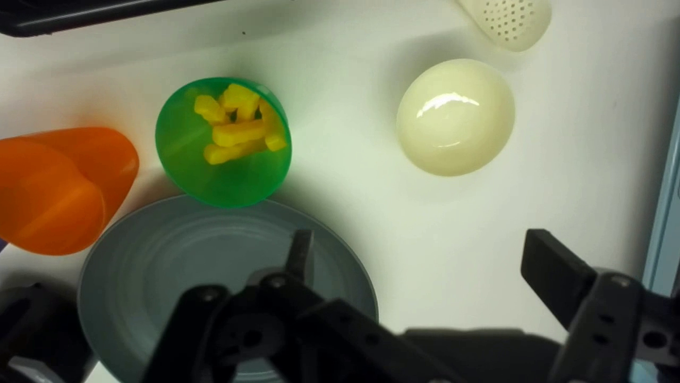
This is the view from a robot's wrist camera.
pixel [625, 62] camera range (cm) ... 27.9
depth to pixel [314, 197] (cm) ... 31.9
depth at pixel [505, 240] (cm) ... 34.4
distance from pixel [196, 252] to pixel [100, 23] (cm) ... 18.9
which farther pixel [312, 80] or pixel [196, 252] ... pixel [196, 252]
range pixel [312, 80] to pixel [505, 240] (cm) ... 21.6
estimated depth of pixel [100, 23] (cm) ... 24.4
